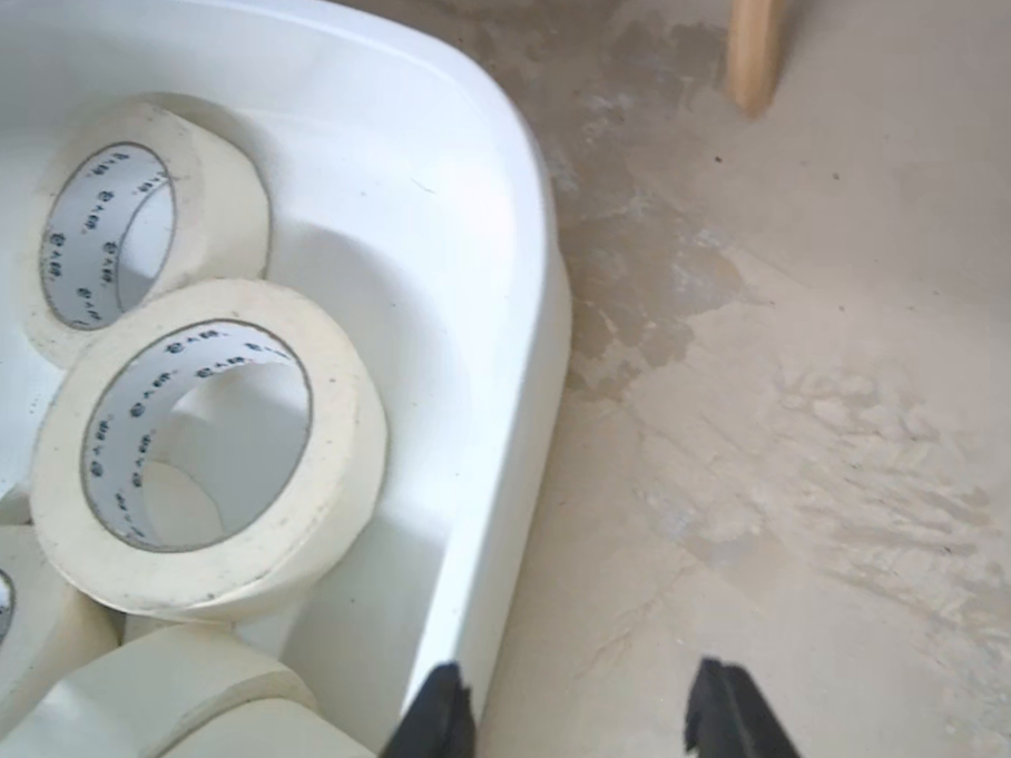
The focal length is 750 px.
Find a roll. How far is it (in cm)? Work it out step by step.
Position in the image: (164, 570)
Edge pixels: (205, 617), (212, 281)
Size in pixels = √((212 − 205)² + (617 − 281)²) = 336 px
True size ≈ 11.6 cm
Distance from the camera = focal length × true size ÷ size in pixels = 750 × 11.6 ÷ 336 = 25.9 cm
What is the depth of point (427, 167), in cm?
32.4
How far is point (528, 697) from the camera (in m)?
0.267
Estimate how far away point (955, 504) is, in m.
0.236
